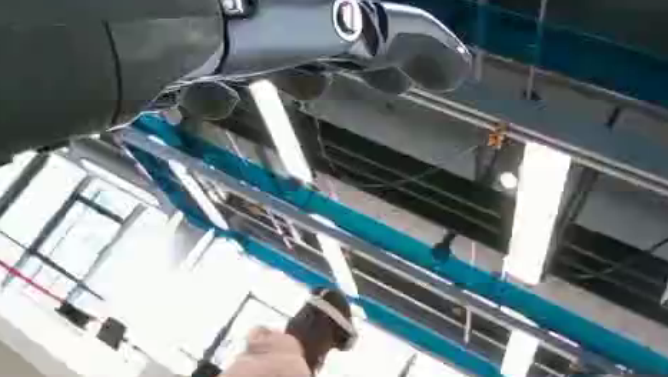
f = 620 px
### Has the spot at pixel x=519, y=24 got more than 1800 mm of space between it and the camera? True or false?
true

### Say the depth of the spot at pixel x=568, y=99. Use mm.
Looks like 3000 mm.

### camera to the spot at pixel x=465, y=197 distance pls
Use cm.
About 356.8 cm.

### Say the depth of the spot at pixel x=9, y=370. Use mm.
It's 616 mm away.

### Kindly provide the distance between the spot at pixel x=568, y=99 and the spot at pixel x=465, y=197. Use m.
0.828 m or so.

